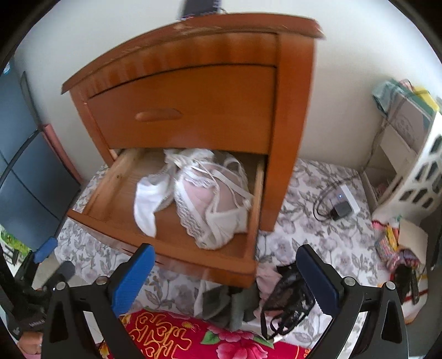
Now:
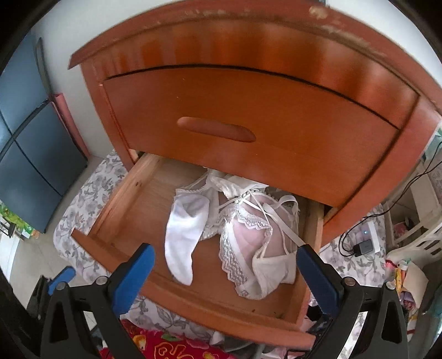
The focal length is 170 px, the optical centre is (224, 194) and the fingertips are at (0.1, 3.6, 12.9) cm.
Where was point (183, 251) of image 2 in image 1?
[146, 209]
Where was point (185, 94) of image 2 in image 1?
[136, 98]
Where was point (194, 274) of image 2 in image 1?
[158, 229]
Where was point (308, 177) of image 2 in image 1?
[230, 131]
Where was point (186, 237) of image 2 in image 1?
[150, 200]
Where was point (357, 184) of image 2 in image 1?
[268, 123]
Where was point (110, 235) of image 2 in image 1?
[100, 216]
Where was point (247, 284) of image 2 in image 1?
[204, 236]
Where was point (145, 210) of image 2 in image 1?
[125, 196]
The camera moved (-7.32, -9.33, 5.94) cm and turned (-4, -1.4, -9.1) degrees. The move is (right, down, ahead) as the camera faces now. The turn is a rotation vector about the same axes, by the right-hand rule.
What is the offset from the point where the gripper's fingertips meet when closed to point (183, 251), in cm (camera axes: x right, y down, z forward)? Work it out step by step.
Same point in image 1: (146, 209)
Lens distortion: small
Corrected for the turn = (146, 209) rotated by (4, 1.4, 9.1) degrees = (151, 185)
Shift in y = 185 - 251 = -66 px
Pixels from centre = 185 - 194 = -9 px
Depth = (focal length * move down - pixels from centre * move ahead) / shift = (170 * (-9.33) - (-9) * 5.94) / (-66) = (-1586.1 - (-53.46)) / (-66) = -1532.64 / (-66) = 23.2 cm
Right of the camera ≈ -6.0 cm
Down from the camera ≈ 8.2 cm
From the fingertips = (right, down, depth) - fingertips = (-6.0, 8.2, 23.2) - (0.1, 3.6, 12.9) = (-6.1, 4.6, 10.3) cm
Between the fingers? no
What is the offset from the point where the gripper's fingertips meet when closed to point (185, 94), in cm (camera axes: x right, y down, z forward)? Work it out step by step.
Same point in image 1: (136, 98)
Lens distortion: too large to triangulate
Depth ≈ 15.8 cm
Right of the camera ≈ -4.2 cm
Down from the camera ≈ -10.9 cm
From the fingertips = (right, down, depth) - fingertips = (-4.2, -10.9, 15.8) - (0.1, 3.6, 12.9) = (-4.3, -14.5, 2.9) cm
Between the fingers? no
